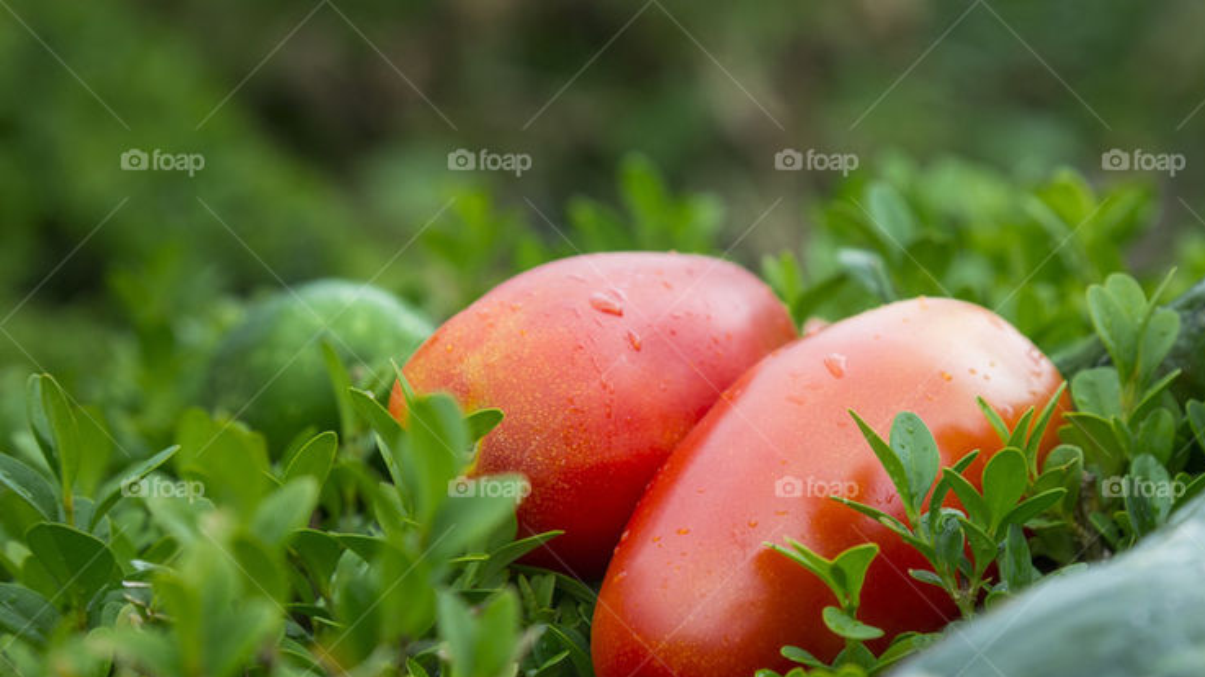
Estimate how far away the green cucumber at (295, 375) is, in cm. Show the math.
Edges: (402, 299), (273, 457)
True span ≈ 3.5 cm
Span in the image = √((402 - 273)² + (457 - 299)²) = 204 px
Focal length ≈ 4260 px
Distance from the camera = focal length × true span / span in the image = 4260 × 3.5 / 204 = 73.1 cm
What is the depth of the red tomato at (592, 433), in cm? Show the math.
Edges: (762, 279), (527, 562)
True span ≈ 5.8 cm
Span in the image = √((762 - 527)² + (562 - 279)²) = 368 px
Distance from the camera = focal length × true span / span in the image = 4260 × 5.8 / 368 = 67.1 cm
